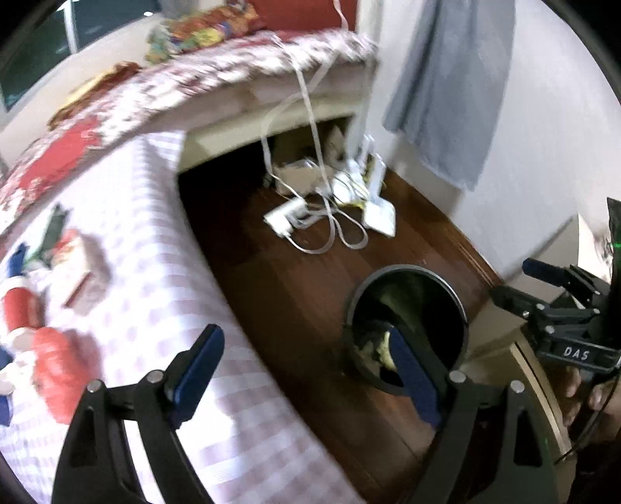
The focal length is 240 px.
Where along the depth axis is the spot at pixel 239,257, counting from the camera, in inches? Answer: 27.9 inches
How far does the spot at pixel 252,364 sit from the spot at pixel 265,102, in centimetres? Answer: 60.6 centimetres
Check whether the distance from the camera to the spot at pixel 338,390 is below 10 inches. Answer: no
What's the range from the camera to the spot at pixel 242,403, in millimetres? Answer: 150 millimetres
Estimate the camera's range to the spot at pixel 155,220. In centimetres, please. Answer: 22.9 centimetres
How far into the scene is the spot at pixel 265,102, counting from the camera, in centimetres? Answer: 51.3 centimetres
